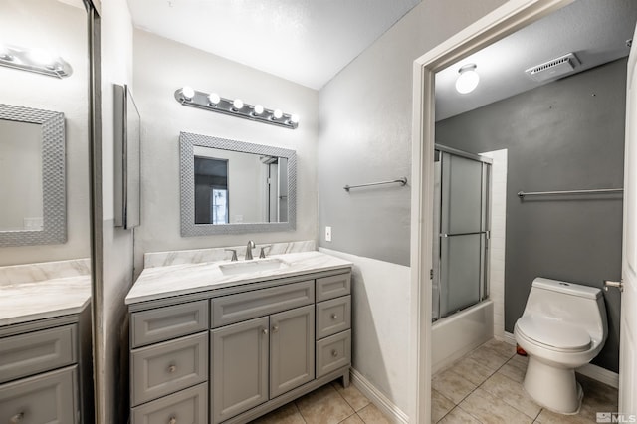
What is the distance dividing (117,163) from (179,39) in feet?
3.44

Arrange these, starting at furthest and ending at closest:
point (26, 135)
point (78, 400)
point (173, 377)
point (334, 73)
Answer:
point (334, 73), point (173, 377), point (78, 400), point (26, 135)

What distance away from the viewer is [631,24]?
1.31m

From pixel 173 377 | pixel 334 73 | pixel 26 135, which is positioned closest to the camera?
pixel 26 135

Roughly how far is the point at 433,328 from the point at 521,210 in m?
1.37

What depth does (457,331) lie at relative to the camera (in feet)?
6.48

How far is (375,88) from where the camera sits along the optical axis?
1543 mm

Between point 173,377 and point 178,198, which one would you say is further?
point 178,198

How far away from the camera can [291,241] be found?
6.62ft

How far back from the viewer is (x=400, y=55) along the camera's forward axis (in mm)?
1371

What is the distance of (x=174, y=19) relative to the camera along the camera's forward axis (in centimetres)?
138

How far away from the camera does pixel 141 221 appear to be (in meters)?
1.46

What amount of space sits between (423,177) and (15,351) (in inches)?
65.9

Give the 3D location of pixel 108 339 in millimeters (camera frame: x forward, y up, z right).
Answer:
(982, -540, -884)

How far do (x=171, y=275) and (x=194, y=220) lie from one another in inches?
16.7

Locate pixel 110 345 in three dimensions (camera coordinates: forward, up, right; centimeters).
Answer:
(102, -59, -91)

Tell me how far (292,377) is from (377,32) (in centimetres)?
219

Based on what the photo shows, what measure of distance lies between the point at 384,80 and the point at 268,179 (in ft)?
3.59

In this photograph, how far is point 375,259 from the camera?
1543 millimetres

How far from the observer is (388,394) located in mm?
1440

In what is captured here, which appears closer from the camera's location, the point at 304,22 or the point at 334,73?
the point at 304,22

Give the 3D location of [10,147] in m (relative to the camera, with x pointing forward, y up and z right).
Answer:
(0.63, 0.17, -0.84)

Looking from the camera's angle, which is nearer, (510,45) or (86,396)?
(86,396)
